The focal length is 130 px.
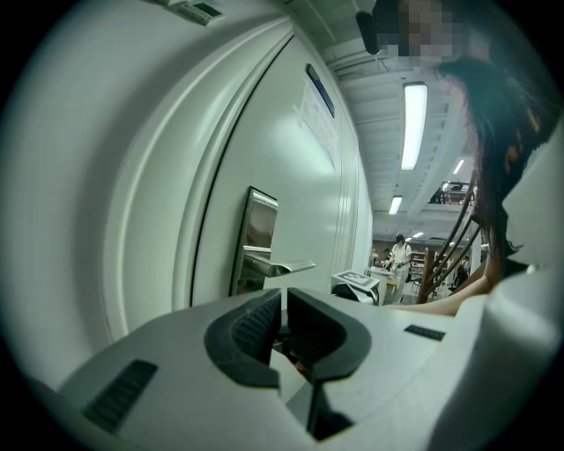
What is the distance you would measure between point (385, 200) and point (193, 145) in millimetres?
3867

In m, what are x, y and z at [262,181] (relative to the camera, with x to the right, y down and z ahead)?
(-0.037, -0.080, 0.235)

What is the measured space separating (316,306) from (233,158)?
21.5 cm

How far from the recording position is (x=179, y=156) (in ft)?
0.382

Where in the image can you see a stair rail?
(441, 264)

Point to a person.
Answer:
(400,251)

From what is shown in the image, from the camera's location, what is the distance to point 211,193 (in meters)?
0.167

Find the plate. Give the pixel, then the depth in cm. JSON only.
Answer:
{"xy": [256, 238], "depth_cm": 21.8}

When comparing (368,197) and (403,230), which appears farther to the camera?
(403,230)

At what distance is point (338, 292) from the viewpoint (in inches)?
6.48

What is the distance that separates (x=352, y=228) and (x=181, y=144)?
0.974 m

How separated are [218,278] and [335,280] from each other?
18.0cm

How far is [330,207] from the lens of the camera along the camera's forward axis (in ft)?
1.701

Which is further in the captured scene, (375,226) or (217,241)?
(375,226)

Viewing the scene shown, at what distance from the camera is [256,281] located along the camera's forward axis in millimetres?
223

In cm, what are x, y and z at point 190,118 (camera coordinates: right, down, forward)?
(-10.9, -12.8, 11.4)

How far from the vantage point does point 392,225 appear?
12.354ft

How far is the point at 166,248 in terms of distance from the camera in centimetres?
11.8

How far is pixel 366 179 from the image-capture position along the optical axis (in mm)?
1739

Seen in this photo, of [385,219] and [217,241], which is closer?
[217,241]
